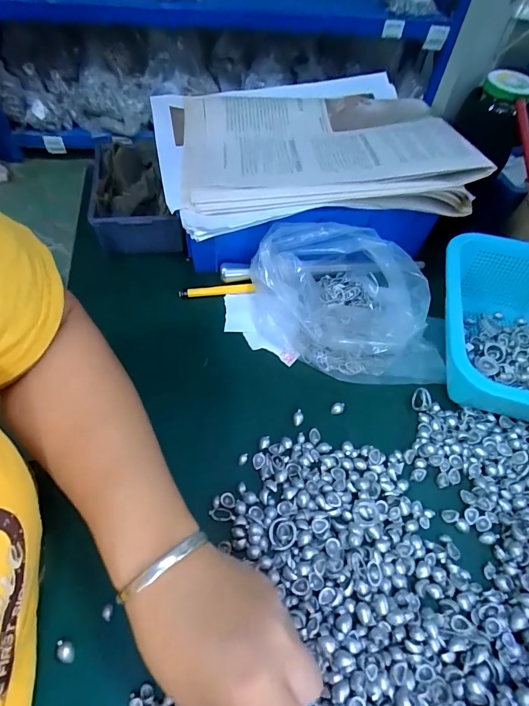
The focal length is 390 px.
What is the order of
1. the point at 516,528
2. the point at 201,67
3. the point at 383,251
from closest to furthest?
the point at 516,528, the point at 383,251, the point at 201,67

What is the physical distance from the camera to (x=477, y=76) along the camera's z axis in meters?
0.402

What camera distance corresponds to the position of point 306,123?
41.6cm

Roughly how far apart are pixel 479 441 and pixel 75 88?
2853mm

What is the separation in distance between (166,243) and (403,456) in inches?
12.87

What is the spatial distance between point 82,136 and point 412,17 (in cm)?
158.3

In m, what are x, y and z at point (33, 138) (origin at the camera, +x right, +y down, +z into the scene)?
(-1.194, -1.108, 2.006)

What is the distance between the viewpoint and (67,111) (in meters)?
2.002

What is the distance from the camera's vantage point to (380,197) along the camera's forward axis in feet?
1.159

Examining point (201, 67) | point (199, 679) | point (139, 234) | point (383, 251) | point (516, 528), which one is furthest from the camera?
point (201, 67)

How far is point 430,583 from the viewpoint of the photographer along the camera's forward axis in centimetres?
27.6

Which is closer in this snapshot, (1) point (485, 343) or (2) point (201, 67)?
(1) point (485, 343)

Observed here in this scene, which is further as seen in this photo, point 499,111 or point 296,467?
point 499,111

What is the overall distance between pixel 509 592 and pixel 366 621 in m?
0.109

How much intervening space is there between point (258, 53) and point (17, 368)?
1.801 meters

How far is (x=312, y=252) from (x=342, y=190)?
6.5cm

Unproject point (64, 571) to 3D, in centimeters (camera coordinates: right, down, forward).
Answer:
(-13.7, 15.0, 26.6)

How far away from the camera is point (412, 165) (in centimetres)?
35.6

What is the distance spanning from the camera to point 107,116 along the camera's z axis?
2.018 m

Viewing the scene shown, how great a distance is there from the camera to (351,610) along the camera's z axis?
26.2 cm

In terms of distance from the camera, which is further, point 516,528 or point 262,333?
point 262,333

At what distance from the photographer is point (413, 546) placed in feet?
0.935

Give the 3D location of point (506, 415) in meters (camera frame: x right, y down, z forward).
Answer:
(0.220, 0.056, 0.351)
